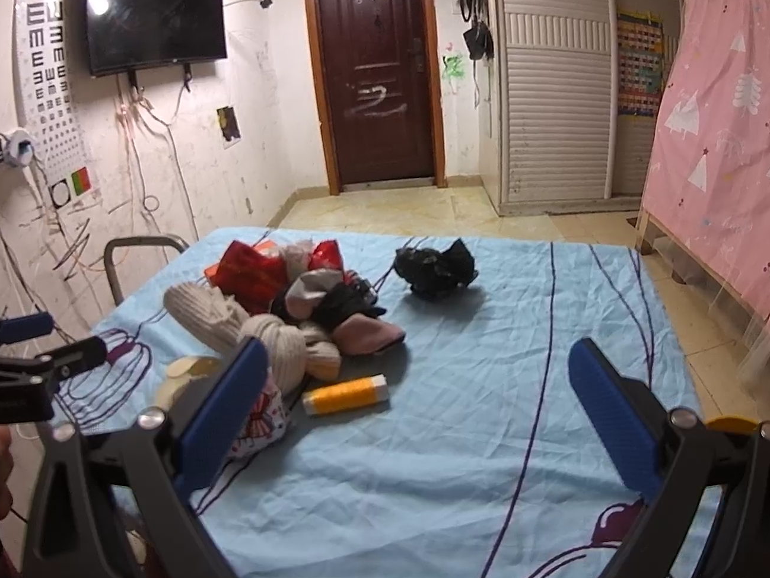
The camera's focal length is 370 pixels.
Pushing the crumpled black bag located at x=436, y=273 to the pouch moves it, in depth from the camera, closer
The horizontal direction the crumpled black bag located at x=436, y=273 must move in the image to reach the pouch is left.
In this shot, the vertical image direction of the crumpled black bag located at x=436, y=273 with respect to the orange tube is up.
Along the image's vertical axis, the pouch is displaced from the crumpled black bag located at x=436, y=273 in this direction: down.
